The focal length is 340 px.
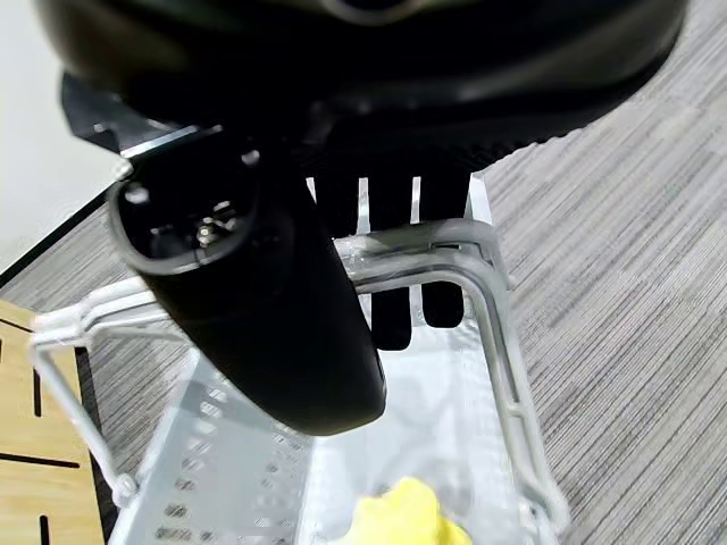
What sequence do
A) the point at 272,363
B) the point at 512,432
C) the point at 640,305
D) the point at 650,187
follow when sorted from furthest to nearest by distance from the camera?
the point at 650,187
the point at 640,305
the point at 512,432
the point at 272,363

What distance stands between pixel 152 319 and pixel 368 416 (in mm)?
95

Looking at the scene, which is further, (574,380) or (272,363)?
(574,380)

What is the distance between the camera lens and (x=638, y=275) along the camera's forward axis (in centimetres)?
63.4

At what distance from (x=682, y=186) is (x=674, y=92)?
0.33m

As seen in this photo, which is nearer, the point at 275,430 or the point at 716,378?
the point at 275,430

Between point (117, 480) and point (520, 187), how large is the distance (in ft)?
3.04

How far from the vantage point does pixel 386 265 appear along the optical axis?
9.2cm

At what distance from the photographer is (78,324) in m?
0.14

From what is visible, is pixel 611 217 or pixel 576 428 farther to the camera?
pixel 611 217

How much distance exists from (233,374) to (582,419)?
2.093 ft

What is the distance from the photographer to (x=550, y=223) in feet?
2.53

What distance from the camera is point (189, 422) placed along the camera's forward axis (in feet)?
0.79

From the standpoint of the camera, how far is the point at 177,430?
23.2cm

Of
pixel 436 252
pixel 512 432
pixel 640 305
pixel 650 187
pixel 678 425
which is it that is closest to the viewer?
pixel 436 252

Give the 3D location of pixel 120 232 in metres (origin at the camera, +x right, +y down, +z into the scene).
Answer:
(-0.038, -0.008, 0.055)

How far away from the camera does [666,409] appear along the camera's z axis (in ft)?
1.67

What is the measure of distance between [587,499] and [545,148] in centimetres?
79.9

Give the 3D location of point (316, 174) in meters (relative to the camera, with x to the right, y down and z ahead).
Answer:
(-0.010, -0.024, 0.075)

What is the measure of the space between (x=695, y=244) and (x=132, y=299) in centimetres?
86.2

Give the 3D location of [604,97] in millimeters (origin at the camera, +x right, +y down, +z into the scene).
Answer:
(37, -28, 52)

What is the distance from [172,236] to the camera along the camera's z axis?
0.180 feet

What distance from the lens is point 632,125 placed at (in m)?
0.83
